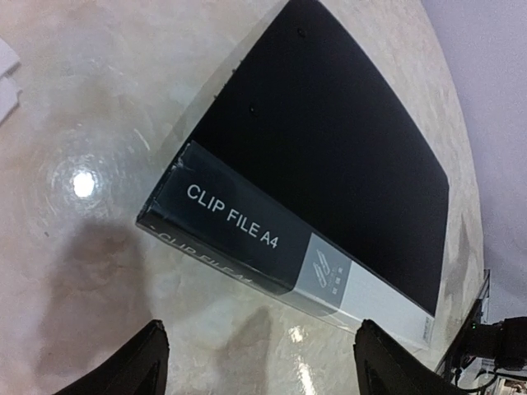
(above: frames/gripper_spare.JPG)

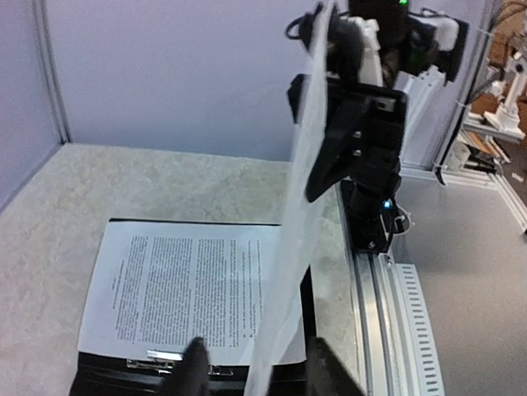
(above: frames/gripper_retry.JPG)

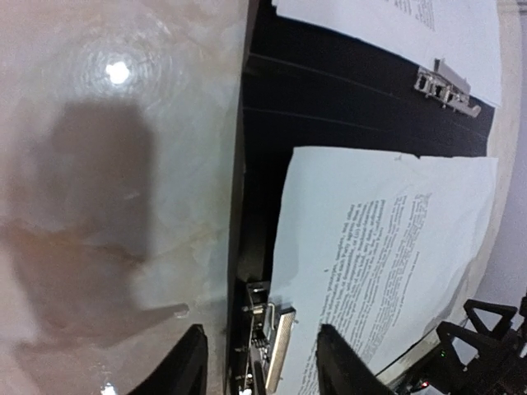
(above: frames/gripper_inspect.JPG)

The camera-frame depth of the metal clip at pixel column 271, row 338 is 118 mm.
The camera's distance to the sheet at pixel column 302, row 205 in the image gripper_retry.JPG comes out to 219 mm.
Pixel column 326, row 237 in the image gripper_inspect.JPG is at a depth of 126 mm.
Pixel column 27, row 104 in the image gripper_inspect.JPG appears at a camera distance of 60 mm.
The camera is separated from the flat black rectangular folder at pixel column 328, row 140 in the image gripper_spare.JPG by 176 mm.
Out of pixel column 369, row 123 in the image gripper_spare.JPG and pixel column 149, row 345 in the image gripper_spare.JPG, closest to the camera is pixel column 149, row 345 in the image gripper_spare.JPG.
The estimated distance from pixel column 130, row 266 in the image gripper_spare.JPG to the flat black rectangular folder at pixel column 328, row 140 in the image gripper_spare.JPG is 138 mm.
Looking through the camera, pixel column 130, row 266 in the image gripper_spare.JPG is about 117 mm away.
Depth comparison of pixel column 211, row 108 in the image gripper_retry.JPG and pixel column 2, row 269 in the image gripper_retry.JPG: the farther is pixel column 211, row 108 in the image gripper_retry.JPG.
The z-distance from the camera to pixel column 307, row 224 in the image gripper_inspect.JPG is 117 mm.
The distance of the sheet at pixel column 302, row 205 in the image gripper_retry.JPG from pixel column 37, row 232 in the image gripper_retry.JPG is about 532 mm.
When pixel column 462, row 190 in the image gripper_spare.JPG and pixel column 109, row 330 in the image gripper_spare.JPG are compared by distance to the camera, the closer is pixel column 109, row 330 in the image gripper_spare.JPG.
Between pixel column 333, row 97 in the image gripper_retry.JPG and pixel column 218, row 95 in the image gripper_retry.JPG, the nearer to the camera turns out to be pixel column 333, row 97 in the image gripper_retry.JPG.
